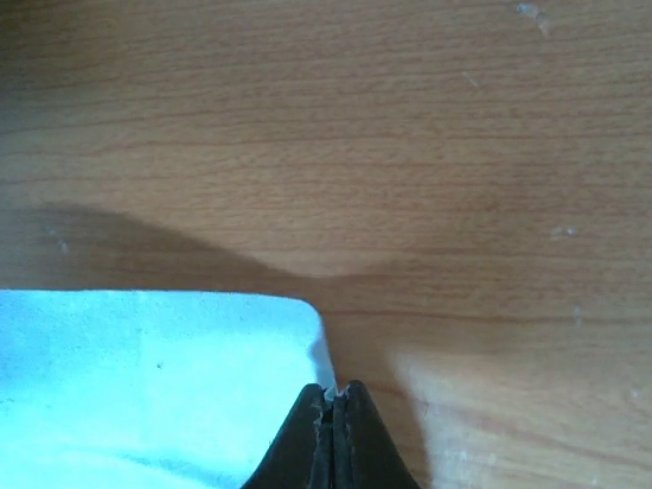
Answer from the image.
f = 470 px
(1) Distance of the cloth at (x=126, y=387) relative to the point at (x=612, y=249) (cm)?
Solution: 13.0
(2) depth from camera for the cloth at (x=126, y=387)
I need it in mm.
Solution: 132
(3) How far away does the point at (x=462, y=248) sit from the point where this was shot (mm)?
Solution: 108
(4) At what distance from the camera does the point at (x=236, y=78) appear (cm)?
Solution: 11.4
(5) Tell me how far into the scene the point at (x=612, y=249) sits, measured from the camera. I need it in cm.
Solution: 10.0
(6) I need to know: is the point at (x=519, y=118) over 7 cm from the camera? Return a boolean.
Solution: true
